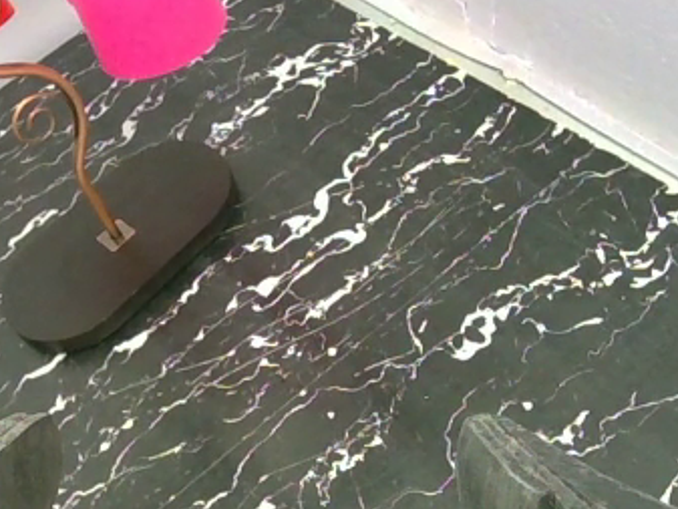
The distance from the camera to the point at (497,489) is 12.5 cm.
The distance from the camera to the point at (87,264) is 62.2 cm.
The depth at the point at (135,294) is 59.3 cm.
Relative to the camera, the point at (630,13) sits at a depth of 56.1 cm.
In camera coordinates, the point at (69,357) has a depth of 59.3 cm.
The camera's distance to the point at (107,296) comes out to 59.6 cm.
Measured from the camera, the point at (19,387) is 58.4 cm away.
